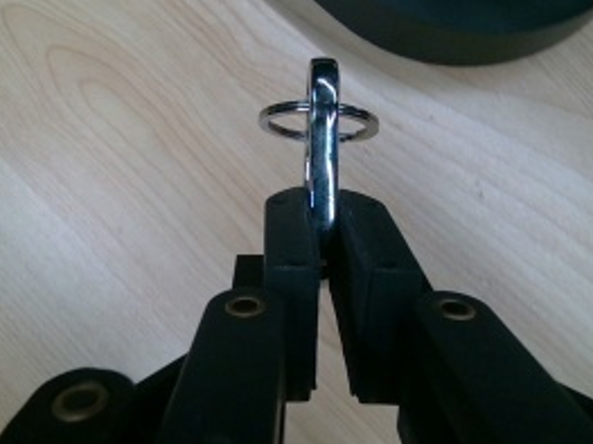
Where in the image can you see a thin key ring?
(321, 120)

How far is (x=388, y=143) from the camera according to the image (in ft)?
0.64

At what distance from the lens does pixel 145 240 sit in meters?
0.19

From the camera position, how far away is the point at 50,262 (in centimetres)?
19.4

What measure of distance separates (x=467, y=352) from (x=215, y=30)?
7.02 inches

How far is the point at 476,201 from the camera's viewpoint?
0.19 metres

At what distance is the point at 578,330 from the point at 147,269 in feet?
0.55

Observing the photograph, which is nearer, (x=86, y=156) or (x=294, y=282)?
(x=294, y=282)

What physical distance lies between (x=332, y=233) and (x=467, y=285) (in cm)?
11.3

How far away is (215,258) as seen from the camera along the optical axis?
19.3 centimetres

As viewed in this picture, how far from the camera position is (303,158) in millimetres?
196

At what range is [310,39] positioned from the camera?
201mm

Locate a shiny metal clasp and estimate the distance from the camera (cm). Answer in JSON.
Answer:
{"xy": [323, 156], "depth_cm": 9.6}

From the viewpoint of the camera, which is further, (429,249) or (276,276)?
(429,249)

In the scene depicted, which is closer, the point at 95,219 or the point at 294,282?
the point at 294,282

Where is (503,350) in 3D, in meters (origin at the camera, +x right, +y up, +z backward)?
(0.027, -0.017, -0.065)

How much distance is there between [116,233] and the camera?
19.5 centimetres

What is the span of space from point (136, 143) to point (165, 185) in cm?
2.2

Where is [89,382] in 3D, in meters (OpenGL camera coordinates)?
(-0.026, -0.020, -0.061)
